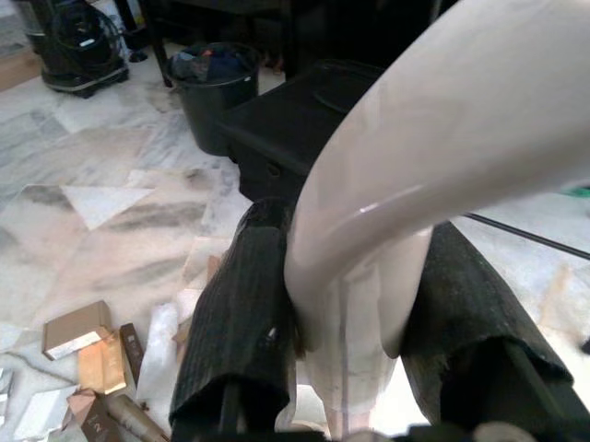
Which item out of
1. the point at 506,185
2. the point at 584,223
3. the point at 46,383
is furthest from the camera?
the point at 584,223

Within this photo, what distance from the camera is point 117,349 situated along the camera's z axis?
77.6 centimetres

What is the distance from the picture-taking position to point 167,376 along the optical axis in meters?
0.735

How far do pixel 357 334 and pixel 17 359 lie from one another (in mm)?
981

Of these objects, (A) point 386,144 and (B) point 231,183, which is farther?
(B) point 231,183

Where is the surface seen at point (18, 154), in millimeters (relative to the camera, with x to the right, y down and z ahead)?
(-944, -215, 1266)

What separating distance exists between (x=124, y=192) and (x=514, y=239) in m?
1.109

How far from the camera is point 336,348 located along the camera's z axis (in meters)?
0.071

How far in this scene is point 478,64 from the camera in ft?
0.220

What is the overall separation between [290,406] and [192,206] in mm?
1047

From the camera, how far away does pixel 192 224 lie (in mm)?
1028

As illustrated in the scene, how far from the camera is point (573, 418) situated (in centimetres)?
7.5

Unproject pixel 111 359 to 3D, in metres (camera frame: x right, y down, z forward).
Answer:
(-0.378, 0.292, 0.759)

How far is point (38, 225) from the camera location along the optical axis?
1.042 m

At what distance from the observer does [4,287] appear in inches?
35.77

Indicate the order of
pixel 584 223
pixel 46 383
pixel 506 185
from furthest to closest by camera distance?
pixel 584 223 → pixel 46 383 → pixel 506 185

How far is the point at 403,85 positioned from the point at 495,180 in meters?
0.028

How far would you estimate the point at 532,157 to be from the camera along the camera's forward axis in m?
0.060

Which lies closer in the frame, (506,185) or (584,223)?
(506,185)

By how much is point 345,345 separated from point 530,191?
0.043m

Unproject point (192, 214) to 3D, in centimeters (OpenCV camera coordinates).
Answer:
(-29.2, -0.8, 105.2)

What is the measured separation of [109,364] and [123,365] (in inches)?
1.15

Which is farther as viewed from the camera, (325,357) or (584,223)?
(584,223)
